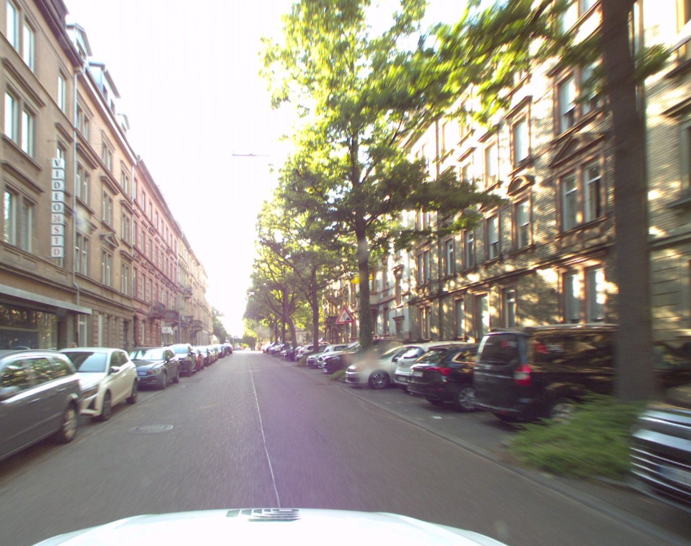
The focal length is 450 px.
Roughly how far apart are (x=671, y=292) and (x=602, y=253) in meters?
2.62

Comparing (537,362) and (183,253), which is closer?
(537,362)

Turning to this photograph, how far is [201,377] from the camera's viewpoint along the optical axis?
19.8 metres

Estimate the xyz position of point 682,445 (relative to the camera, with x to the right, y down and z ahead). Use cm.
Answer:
(241, 129, 368)

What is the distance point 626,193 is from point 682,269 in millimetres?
9331

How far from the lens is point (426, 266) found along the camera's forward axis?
99.7ft

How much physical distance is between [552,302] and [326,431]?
13.9m

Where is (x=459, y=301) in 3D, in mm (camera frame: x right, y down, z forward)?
(6041, 1706, 26667)

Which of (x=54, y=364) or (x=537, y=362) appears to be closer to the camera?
(x=54, y=364)

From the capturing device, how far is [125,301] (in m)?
28.0

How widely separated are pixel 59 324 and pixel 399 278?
80.6 feet

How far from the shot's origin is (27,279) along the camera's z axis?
14681 millimetres

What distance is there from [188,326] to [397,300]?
31.9 m

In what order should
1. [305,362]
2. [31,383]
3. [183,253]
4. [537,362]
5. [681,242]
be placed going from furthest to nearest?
[183,253]
[305,362]
[681,242]
[537,362]
[31,383]

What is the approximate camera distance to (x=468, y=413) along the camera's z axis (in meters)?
9.72

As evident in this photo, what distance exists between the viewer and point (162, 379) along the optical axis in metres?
13.9

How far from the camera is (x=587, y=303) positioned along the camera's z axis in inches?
677

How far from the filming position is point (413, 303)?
106ft

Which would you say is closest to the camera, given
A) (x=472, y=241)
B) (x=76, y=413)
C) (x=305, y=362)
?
(x=76, y=413)

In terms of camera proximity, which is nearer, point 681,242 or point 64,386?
point 64,386

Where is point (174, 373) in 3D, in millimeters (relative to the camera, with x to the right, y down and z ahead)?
(-6527, 3720, 15747)

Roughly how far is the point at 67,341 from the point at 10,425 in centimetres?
1628

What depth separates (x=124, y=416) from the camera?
8.50 meters
